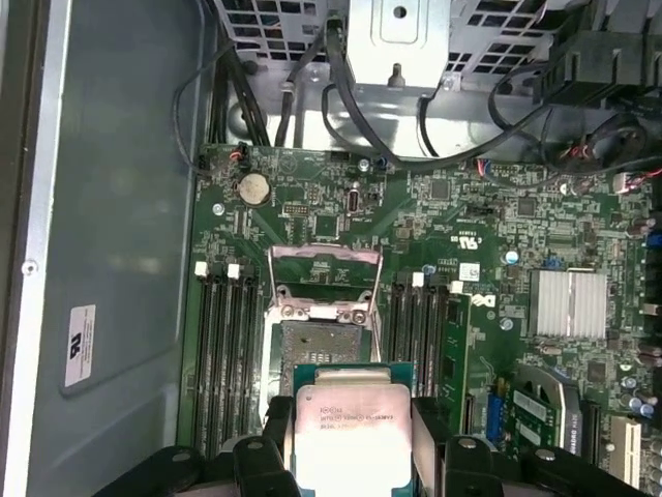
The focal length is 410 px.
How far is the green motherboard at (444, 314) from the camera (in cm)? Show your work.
True size ≈ 30.0 cm
Opposite edges: (187, 298), (642, 327)
Size in pixels = √((642 - 187)² + (327 - 298)²) = 456 px
Depth = focal length · true size / size in pixels = 410 · 30.0 / 456 = 27.0 cm
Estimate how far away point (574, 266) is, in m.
0.27
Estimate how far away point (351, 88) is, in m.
0.20
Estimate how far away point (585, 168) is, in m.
0.27
